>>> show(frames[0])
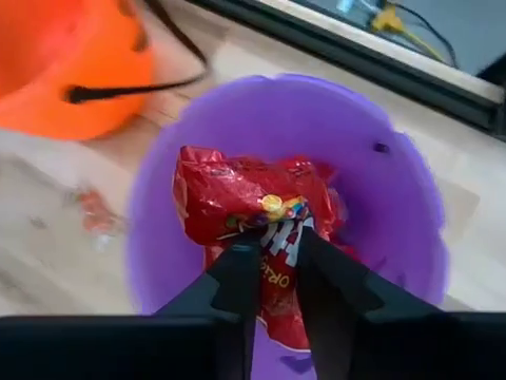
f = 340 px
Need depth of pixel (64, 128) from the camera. 28.5 centimetres or so.
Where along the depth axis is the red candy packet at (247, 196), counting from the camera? Roughly 10.1 centimetres.
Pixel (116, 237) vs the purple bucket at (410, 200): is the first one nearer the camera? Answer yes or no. No
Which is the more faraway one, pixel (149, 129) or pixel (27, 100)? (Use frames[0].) My answer is pixel (149, 129).
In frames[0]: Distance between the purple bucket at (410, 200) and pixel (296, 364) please Somewhere around 11.8 centimetres.
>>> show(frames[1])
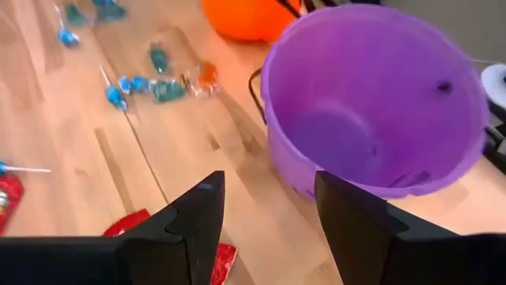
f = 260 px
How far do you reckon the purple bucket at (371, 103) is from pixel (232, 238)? Estimated: 22.5 centimetres.
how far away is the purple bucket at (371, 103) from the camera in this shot That's 30.6 centimetres.
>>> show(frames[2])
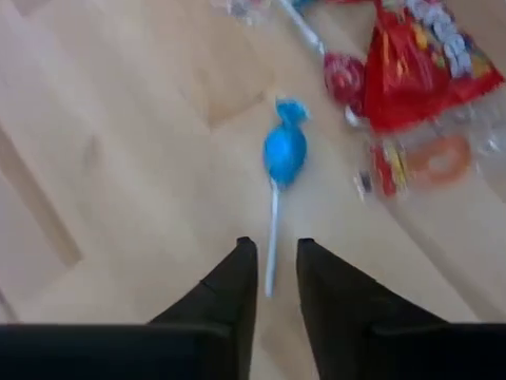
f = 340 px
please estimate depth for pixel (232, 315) Looks like 6.0 centimetres.
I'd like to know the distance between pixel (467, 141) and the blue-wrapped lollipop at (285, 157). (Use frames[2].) My estimate is 8.9 centimetres.
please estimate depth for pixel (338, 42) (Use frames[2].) Roughly 18.0 centimetres.
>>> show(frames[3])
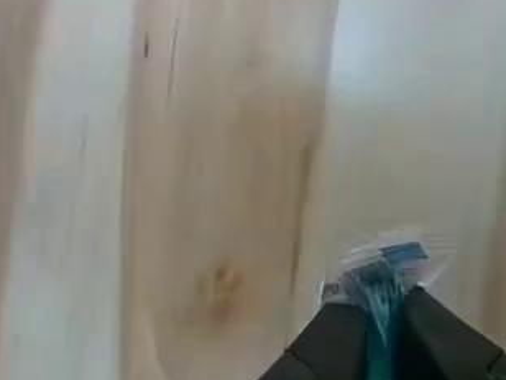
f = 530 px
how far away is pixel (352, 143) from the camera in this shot Around 12.0 centimetres.
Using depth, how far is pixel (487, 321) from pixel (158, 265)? Close to 8.0 centimetres.
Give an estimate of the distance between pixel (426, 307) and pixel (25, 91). Somewhere around 9.3 centimetres.
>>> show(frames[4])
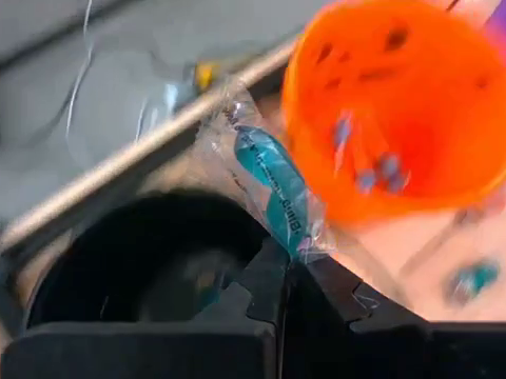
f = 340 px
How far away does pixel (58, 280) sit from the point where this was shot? Depth: 20.9 centimetres.
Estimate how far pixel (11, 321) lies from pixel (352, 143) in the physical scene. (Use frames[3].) It comes to 8.6 centimetres.
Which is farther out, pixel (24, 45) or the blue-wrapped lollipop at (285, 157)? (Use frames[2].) Pixel (24, 45) sits farther back.
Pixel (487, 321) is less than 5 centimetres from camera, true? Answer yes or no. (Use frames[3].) No
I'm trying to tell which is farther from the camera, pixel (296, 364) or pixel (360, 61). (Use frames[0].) Probably pixel (360, 61).
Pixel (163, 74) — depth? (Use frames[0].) I'd say 34.6 centimetres.
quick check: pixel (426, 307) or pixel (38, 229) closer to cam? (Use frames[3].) Pixel (426, 307).
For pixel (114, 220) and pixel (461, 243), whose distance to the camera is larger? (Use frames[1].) It would be pixel (114, 220).
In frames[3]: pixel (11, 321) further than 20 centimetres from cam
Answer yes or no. No
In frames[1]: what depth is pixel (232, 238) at Close to 28.0 centimetres.
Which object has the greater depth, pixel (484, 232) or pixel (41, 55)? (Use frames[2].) Pixel (41, 55) is further away.
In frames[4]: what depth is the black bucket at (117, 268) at 27.3 centimetres from the camera.
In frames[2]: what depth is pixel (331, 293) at Somewhere near 7.1 centimetres.
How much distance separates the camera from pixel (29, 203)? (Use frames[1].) It's roughly 29.7 centimetres from the lens.
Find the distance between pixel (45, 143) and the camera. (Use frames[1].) Roughly 32.9 centimetres from the viewpoint.
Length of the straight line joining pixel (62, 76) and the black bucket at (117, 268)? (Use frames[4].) I get 135.8 centimetres.
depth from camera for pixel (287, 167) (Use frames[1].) Depth: 21.8 centimetres.
